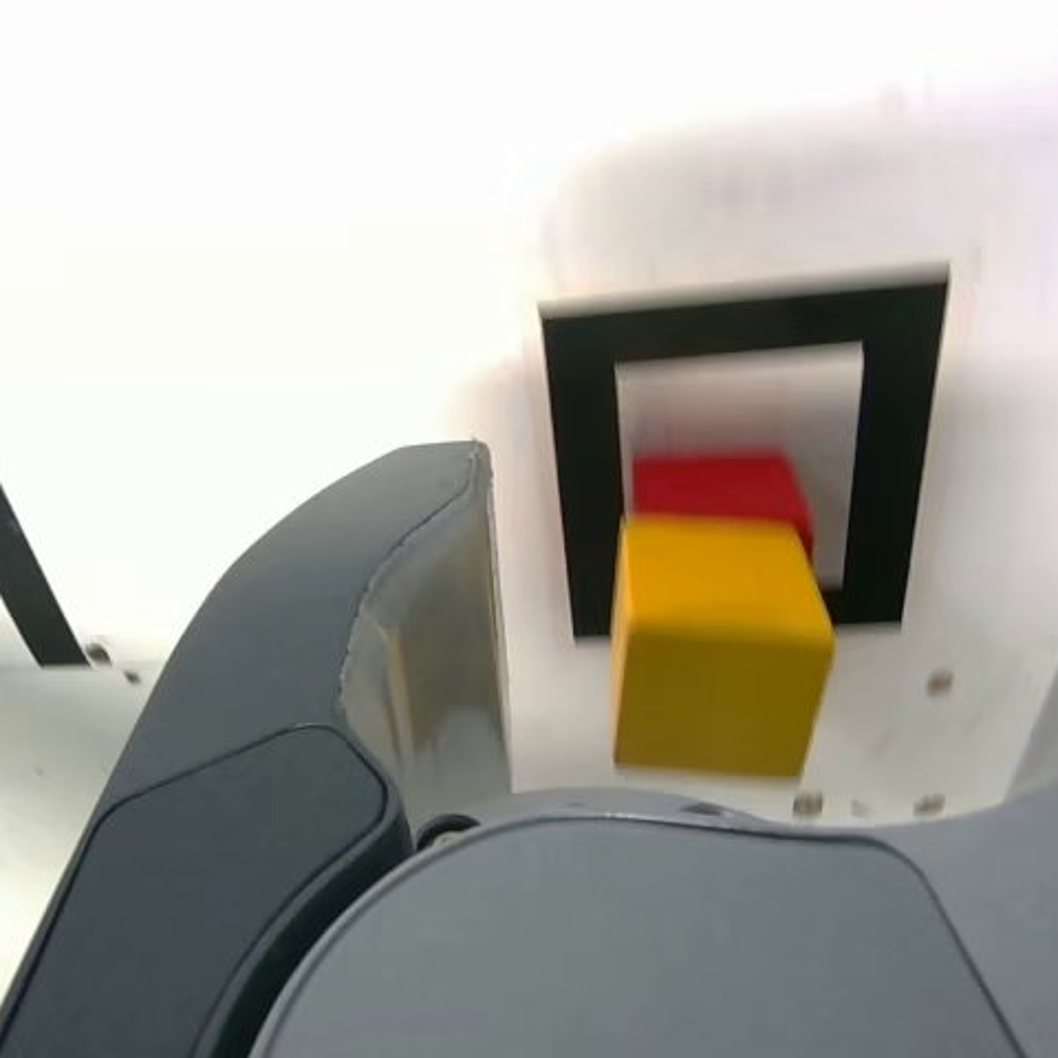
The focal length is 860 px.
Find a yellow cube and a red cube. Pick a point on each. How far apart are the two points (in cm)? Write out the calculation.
Yellow cube: pixel (724, 638), depth ≈ 17.2 cm
Red cube: pixel (724, 483), depth ≈ 21.8 cm
Gap across the image ≈ 3.6 cm
Depth gap = 21.8 − 17.2 = 4.6 cm
Straight-line distance = √(gap across the image² + depth gap²) = √(3.6² + 4.6²) = 5.8 cm
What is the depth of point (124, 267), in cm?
22.3
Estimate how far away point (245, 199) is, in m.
0.210
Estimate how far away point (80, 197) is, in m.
0.214
